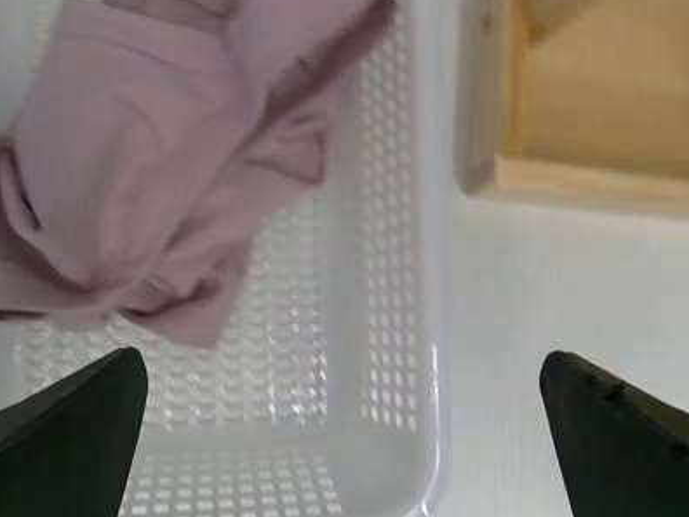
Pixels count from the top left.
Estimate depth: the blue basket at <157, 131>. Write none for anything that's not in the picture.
none
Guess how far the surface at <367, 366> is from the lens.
0.387 m.
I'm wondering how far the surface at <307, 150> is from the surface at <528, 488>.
0.260 m.
